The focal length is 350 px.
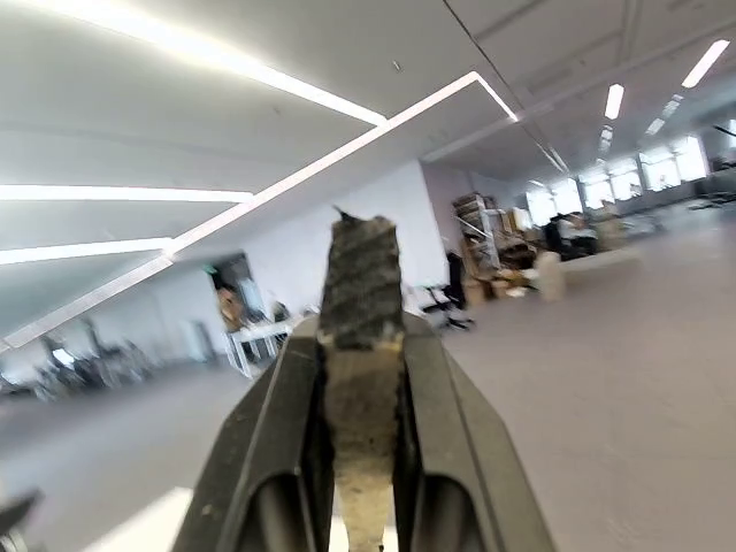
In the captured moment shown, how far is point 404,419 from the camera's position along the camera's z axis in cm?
6.2

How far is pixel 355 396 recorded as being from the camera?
0.063m

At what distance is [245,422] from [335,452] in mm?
19

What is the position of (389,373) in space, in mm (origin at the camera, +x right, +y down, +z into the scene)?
(4, 14, 61)

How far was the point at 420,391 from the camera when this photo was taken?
6.3 centimetres

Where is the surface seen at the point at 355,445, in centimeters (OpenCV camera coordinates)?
(-0.2, 2.9, 6.8)

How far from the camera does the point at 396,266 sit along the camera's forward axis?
2.77 inches

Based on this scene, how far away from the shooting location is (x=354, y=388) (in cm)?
6.2

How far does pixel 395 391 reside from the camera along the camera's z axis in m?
0.063

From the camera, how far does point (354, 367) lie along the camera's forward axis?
6.1cm

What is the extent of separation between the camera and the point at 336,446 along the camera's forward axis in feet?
0.224

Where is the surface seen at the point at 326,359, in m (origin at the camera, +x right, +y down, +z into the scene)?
(-0.007, 0.011, 0.061)

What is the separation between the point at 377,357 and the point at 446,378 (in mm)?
15

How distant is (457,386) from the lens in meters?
0.065
